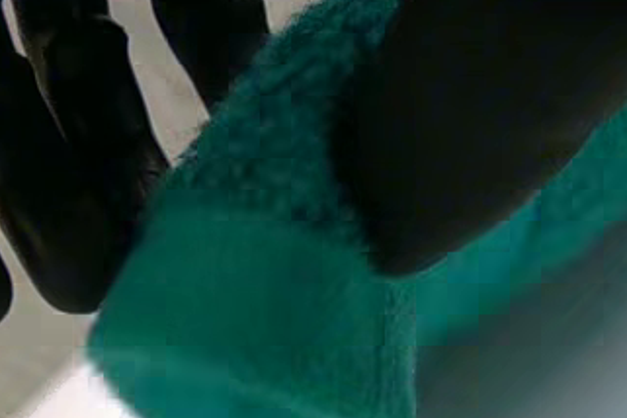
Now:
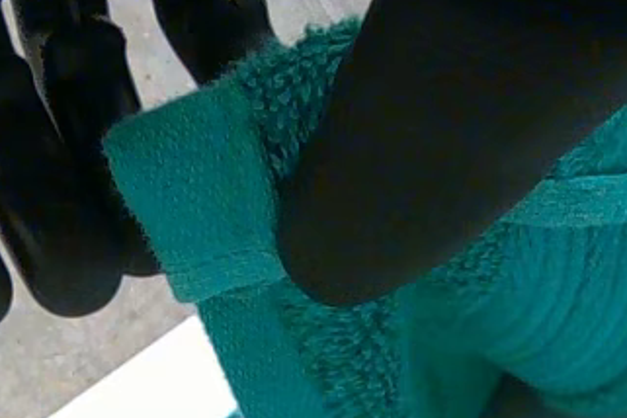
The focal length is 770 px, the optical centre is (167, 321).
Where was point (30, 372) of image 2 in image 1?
out of view
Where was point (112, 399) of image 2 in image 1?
out of view
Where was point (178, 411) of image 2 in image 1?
out of view
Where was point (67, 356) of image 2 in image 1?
out of view
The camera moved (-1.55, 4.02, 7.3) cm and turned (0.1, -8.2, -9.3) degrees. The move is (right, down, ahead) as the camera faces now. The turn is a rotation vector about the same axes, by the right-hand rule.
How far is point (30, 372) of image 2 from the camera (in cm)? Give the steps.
Match in image 1: out of view, so can't triangulate
Depth ≈ 64.1 cm
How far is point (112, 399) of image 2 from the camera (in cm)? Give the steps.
Match in image 1: out of view, so can't triangulate
Depth ≈ 57.6 cm
